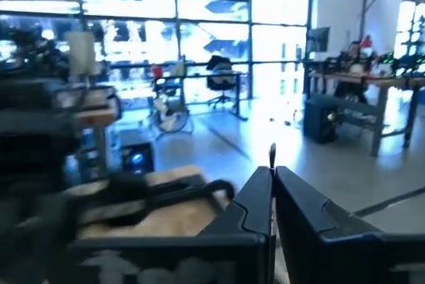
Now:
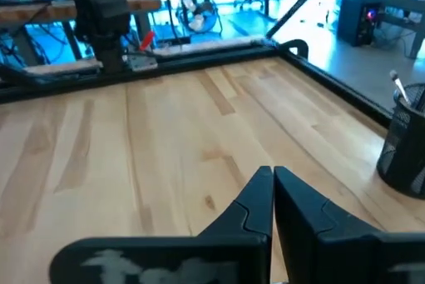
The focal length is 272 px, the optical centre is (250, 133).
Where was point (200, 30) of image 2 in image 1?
[171, 129]
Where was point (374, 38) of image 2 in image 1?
[337, 137]
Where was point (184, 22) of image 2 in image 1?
[157, 121]
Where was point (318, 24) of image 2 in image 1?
[285, 122]
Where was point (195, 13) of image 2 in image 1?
[167, 114]
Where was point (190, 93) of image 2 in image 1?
hidden
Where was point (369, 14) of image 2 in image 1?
[330, 116]
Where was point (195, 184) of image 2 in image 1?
out of view
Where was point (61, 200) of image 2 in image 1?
out of view
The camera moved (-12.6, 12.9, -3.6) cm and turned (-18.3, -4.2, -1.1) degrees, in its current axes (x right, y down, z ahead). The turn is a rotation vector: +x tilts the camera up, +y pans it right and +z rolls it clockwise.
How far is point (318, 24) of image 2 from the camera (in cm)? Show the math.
Match in image 1: (285, 122)
Lens distortion: small
Corrected for the turn = (285, 122) rotated by (18.3, 4.2, 1.1) degrees = (310, 31)
Parallax in x = 310 - 318 = -8 px, too small to triangulate
Depth: about 394.6 cm
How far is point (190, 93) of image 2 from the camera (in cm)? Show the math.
Match in image 1: hidden, so can't triangulate
Depth: about 49.9 cm
